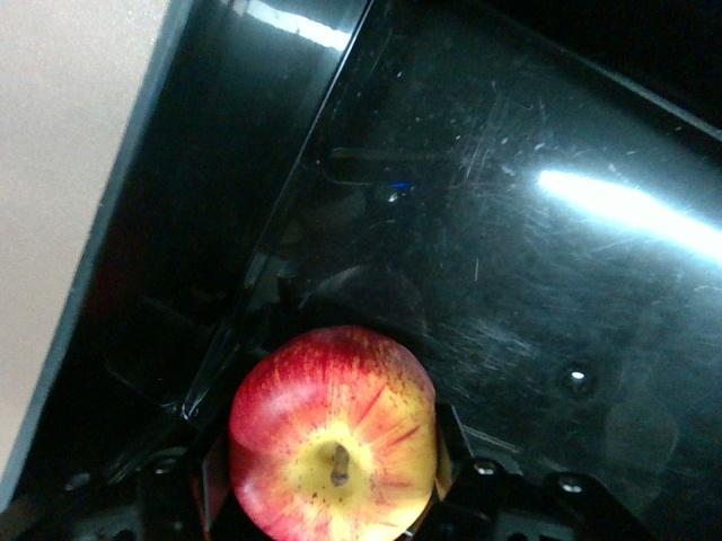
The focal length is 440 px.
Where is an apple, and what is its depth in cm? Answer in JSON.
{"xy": [332, 425], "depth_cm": 13.2}
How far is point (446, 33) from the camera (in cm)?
16.1
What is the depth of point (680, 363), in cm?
18.3
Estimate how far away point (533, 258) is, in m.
0.18
